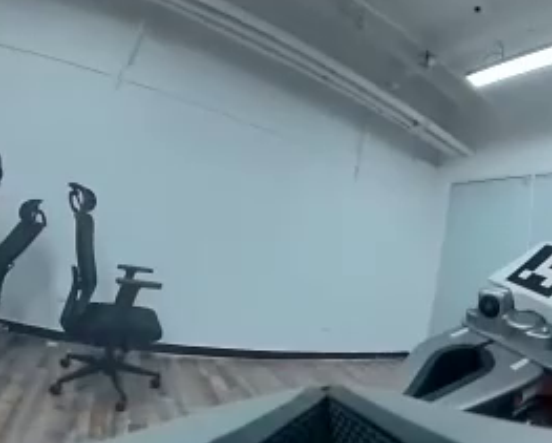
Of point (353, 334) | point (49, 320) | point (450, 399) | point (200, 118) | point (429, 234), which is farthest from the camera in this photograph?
point (429, 234)

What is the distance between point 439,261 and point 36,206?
4281mm

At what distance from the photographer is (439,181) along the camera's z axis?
13.113 feet

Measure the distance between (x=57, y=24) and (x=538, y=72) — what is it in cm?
495.9

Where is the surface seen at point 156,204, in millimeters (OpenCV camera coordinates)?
(-983, -141, 2585)

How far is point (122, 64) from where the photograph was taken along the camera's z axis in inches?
98.38

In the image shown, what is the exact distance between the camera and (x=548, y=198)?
2.64m

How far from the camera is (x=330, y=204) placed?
3.27m

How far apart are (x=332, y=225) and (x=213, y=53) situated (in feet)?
6.75

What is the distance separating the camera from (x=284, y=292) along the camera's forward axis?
302.0 cm

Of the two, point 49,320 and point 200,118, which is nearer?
point 49,320

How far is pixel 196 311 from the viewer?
8.769 ft

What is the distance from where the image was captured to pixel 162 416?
5.414 feet

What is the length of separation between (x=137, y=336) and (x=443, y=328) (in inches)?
135.10

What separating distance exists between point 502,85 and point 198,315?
14.360 feet

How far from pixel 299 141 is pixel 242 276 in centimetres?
142.6

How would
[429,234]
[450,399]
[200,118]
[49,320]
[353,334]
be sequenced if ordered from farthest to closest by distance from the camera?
1. [429,234]
2. [353,334]
3. [200,118]
4. [49,320]
5. [450,399]

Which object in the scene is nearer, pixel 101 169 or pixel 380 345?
pixel 101 169

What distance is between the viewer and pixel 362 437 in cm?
8.4

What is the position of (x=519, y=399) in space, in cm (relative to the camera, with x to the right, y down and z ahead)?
(16.0, 12.0, 15.8)

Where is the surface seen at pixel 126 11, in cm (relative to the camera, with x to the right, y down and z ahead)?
(-136.7, -186.6, 249.7)

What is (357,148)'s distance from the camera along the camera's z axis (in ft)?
11.35

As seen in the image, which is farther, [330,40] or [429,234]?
[429,234]
